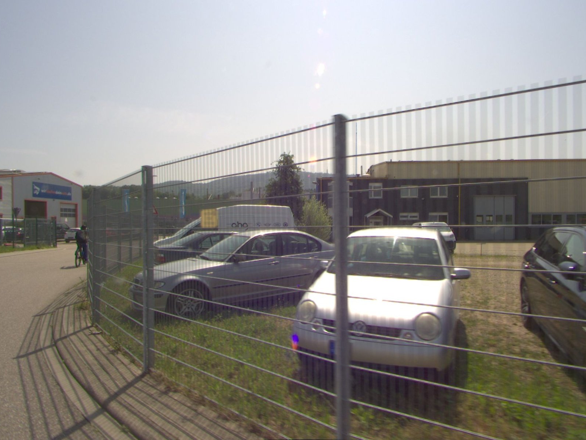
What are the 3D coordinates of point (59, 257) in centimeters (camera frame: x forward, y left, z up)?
(1755, 1122, -174)

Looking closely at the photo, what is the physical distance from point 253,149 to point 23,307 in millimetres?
6963

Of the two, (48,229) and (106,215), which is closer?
(106,215)

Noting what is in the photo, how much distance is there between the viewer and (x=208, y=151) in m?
2.95

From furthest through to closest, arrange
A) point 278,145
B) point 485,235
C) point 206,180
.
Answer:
point 485,235 → point 206,180 → point 278,145

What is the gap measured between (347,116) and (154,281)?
8.73 feet

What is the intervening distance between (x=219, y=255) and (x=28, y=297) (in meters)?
7.52

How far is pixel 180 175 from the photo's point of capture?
11.0ft

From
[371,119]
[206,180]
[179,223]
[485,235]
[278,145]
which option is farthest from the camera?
[485,235]

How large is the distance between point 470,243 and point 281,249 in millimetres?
35318

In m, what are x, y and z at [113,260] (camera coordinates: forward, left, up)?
(4.74, 2.34, -0.51)

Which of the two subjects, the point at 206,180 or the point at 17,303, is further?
the point at 17,303

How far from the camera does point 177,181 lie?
11.2 ft

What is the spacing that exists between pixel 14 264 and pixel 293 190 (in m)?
29.5

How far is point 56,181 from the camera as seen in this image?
55.2 meters

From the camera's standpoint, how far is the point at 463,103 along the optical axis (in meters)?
1.70

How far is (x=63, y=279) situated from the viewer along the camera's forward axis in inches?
432

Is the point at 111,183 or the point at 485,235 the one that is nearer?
the point at 111,183

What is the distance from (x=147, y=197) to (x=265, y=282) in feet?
10.3

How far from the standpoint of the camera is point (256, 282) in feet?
20.9

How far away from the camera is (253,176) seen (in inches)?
103

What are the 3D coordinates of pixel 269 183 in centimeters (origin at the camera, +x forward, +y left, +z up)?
(4241, 276, 409)

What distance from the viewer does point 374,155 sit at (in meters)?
2.02
